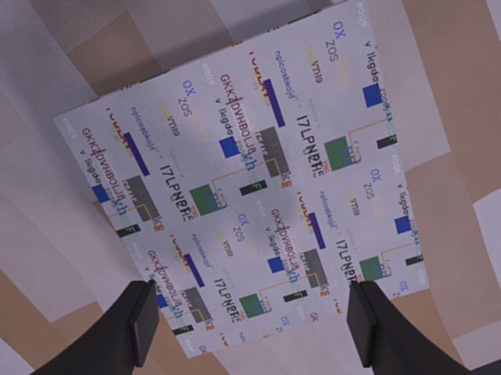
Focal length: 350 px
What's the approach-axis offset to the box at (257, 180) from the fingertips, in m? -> 0.065
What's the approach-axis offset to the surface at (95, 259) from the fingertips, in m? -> 0.108
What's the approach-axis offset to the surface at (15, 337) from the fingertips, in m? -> 0.107
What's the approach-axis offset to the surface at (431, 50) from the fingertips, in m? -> 0.110
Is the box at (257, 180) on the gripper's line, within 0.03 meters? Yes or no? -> yes
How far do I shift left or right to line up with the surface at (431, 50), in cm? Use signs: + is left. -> -9.6
